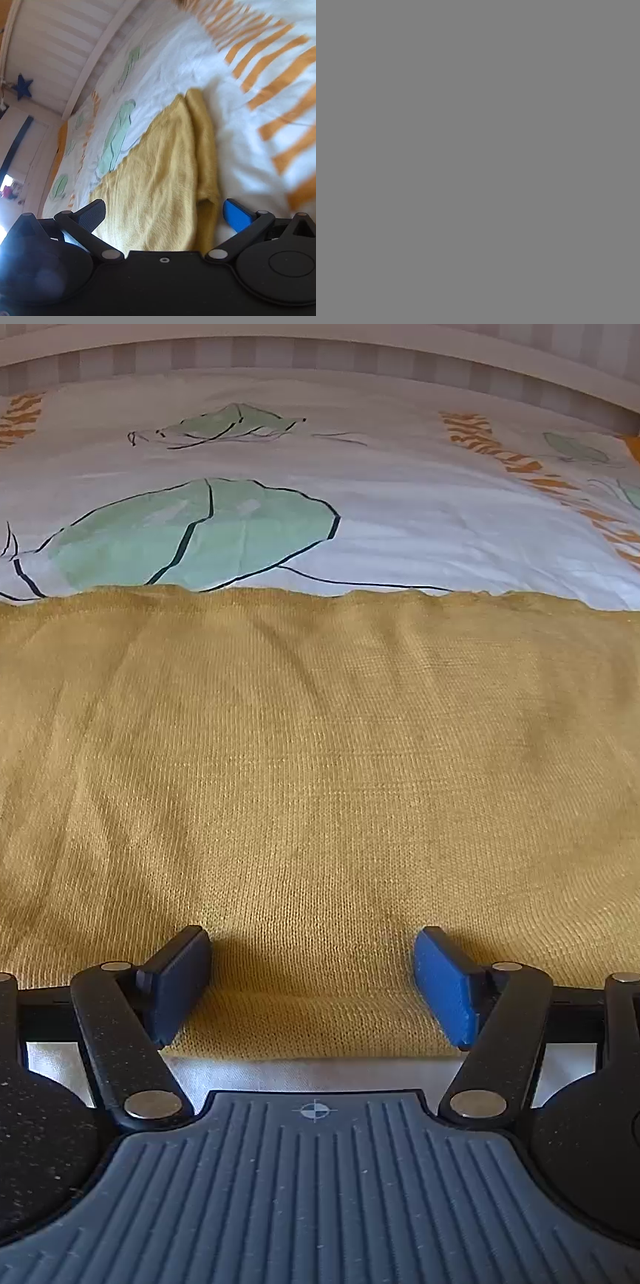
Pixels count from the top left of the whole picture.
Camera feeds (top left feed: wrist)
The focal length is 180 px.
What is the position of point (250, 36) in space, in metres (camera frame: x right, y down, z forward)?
(0.110, -0.148, 0.163)

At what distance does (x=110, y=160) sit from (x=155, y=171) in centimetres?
29.7

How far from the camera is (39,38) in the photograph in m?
0.88

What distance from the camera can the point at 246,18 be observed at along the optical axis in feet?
0.64

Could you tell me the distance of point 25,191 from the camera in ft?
3.38

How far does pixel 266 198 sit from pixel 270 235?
0.04 metres

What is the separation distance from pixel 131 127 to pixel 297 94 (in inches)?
14.06

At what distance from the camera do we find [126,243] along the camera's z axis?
23.6cm

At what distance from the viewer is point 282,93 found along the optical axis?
119 mm

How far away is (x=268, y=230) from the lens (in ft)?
0.24

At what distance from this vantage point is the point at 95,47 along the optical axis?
98.3 centimetres

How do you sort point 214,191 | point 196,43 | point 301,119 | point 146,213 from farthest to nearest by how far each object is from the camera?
1. point 196,43
2. point 146,213
3. point 214,191
4. point 301,119

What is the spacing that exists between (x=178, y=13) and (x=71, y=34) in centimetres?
82.3

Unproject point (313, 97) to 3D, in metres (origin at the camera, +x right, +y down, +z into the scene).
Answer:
(0.113, -0.045, 0.091)

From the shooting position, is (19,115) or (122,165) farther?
(19,115)

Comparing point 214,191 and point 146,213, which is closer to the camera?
point 214,191

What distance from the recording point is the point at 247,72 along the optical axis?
15.9 cm
